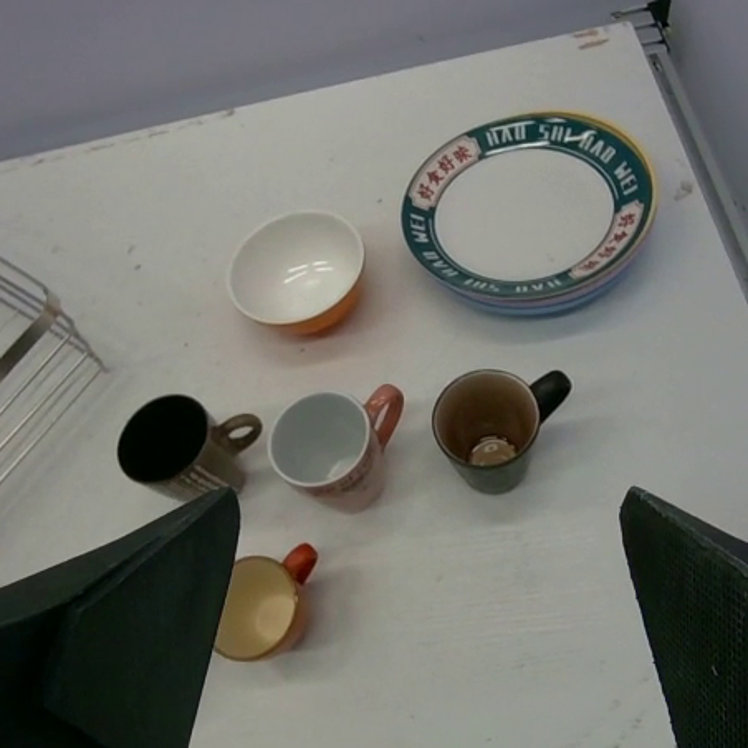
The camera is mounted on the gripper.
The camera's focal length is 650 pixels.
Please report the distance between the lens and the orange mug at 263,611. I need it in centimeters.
around 43.7 centimeters
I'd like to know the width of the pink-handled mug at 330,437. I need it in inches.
around 2.9 inches
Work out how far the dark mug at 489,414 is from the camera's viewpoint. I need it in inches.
around 17.9 inches
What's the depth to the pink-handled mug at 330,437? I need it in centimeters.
around 46.0 centimeters
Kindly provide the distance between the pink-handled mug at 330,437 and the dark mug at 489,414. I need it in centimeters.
around 11.3 centimeters
